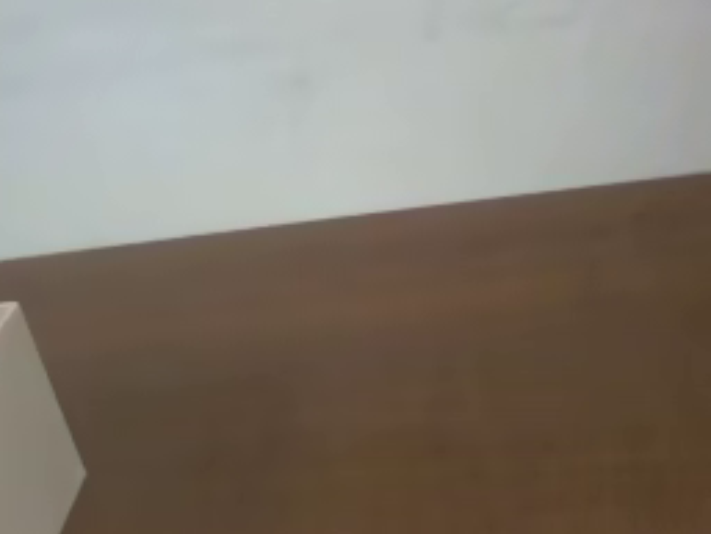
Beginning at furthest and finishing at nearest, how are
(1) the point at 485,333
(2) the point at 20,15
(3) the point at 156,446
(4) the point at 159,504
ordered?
(2) the point at 20,15, (1) the point at 485,333, (3) the point at 156,446, (4) the point at 159,504

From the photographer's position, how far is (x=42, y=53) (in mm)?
599

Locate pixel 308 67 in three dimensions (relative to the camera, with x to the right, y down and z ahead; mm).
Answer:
(-31, -130, 596)

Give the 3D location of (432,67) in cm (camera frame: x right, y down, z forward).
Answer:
(5.0, -12.9, 59.2)

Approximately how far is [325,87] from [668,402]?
314 millimetres

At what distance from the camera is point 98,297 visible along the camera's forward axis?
59.0 centimetres

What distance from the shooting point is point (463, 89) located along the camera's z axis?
59.8 cm

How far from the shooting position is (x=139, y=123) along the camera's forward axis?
2.026 ft

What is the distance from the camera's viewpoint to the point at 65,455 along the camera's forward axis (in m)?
0.399

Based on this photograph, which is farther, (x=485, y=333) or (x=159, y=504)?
(x=485, y=333)

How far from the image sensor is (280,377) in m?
0.468

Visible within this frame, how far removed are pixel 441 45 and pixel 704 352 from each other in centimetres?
26.5

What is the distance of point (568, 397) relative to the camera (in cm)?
41.4

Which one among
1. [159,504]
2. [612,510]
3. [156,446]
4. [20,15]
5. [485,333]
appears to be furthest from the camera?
[20,15]

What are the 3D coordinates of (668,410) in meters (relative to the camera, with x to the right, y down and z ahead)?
(0.138, 0.064, 0.394)

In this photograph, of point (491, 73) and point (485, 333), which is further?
point (491, 73)

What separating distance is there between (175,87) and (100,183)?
9.2cm

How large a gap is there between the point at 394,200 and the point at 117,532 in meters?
0.328

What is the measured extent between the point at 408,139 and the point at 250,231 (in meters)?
0.130

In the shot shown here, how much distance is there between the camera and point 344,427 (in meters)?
0.419

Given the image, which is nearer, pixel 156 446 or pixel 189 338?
pixel 156 446

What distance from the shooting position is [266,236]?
2.088ft

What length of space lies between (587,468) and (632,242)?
211 mm
